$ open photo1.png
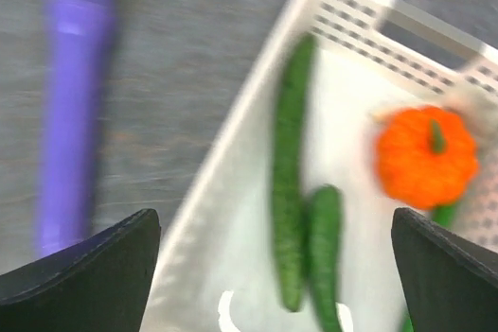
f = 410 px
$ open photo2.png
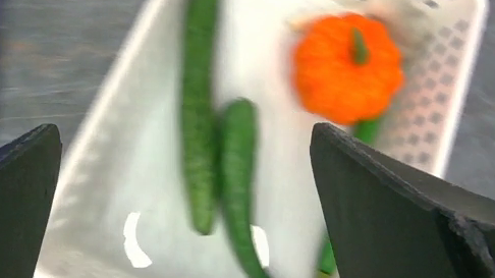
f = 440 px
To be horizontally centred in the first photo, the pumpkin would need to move left.
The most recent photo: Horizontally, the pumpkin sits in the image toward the right.
